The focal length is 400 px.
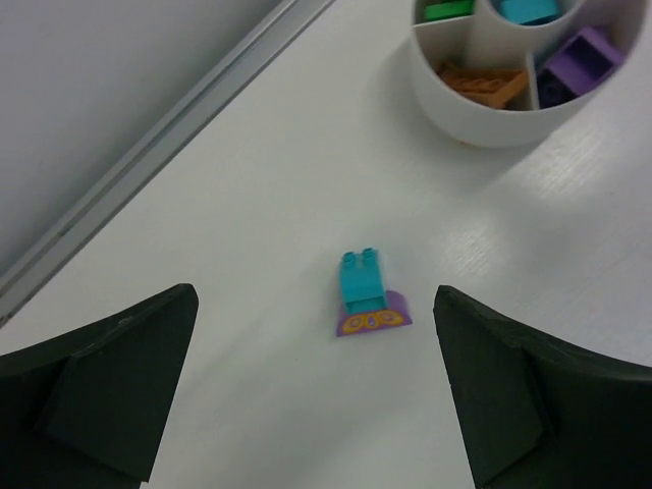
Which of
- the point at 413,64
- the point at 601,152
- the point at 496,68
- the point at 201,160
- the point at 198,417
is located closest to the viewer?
the point at 496,68

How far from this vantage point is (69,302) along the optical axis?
1.357ft

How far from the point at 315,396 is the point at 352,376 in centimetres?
3.9

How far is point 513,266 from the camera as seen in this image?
0.336 m

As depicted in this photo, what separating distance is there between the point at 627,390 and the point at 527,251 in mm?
309

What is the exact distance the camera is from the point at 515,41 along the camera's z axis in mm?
251

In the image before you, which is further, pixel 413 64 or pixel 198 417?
pixel 198 417

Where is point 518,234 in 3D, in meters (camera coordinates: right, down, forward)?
(0.161, -0.013, 0.337)

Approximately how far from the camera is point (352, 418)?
0.348m

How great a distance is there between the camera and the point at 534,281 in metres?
0.331

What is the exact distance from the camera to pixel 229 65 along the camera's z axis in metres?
0.426

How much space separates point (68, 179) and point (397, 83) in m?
0.364

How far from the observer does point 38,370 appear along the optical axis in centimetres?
7.2

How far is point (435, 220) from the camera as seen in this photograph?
0.352 metres

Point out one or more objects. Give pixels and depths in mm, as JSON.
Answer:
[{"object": "teal block", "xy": [361, 280], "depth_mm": 303}, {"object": "round white dish", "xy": [469, 117], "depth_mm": 282}]

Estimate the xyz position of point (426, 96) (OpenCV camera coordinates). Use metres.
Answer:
(0.075, -0.118, 0.304)

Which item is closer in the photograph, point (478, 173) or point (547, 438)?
point (547, 438)

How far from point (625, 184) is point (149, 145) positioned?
0.460m
